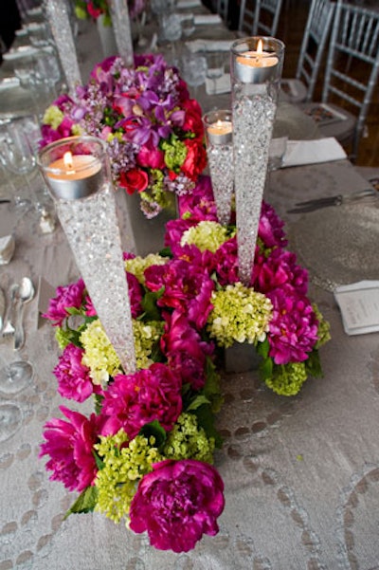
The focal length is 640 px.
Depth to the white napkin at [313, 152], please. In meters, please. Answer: 1.477
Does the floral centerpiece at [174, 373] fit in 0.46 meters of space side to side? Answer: Yes.
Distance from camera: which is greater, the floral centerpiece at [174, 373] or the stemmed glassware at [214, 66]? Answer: stemmed glassware
